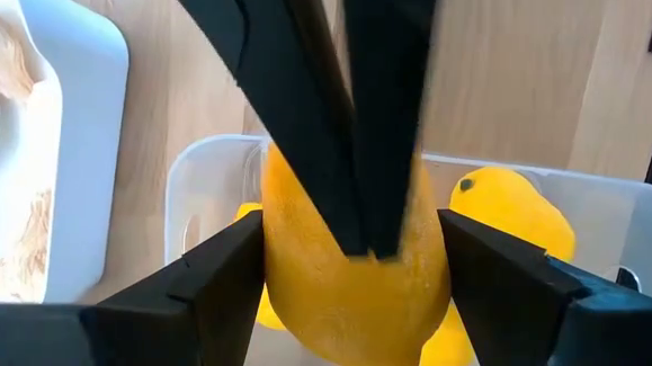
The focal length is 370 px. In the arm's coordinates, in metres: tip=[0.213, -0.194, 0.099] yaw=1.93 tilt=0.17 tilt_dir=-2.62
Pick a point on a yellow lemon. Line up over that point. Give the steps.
Yellow lemon: pixel (346, 298)
Going straight down, the gripper lands at: (349, 231)
Error right in the image ≈ -0.002 m
Error up in the image ≈ -0.005 m
Image right, in the arm's axes = (cos(yaw), sin(yaw)) = (cos(1.93), sin(1.93)) = (-0.352, 0.936)
Image up, in the arm's axes = (-sin(yaw), cos(yaw)) = (-0.936, -0.352)
Move = error right · image right + error up · image up = -0.002 · (-0.352, 0.936) + (-0.005) · (-0.936, -0.352) = (0.005, 0.000) m
Goal = tip + move = (0.213, -0.194) + (0.005, 0.000) = (0.218, -0.194) m
Distance to move = √(0.005² + 0.000²) = 0.005 m
Lined up to begin with (within 0.02 m)? 0.005 < 0.02, so yes
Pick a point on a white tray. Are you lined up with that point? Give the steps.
White tray: pixel (77, 108)
Going straight down, the gripper lands at: (349, 231)
Error right in the image ≈ -0.127 m
Error up in the image ≈ 0.036 m
Image right, in the arm's axes = (cos(yaw), sin(yaw)) = (cos(1.93), sin(1.93)) = (-0.352, 0.936)
Image up, in the arm's axes = (-sin(yaw), cos(yaw)) = (-0.936, -0.352)
Move = error right · image right + error up · image up = -0.127 · (-0.352, 0.936) + 0.036 · (-0.936, -0.352) = (0.011, -0.132) m
Goal = tip + move = (0.213, -0.194) + (0.011, -0.132) = (0.224, -0.326) m
Distance to move = √(0.011² + (-0.132)²) = 0.132 m
Lined up (within 0.02 m)? 0.132 ≥ 0.02, so no
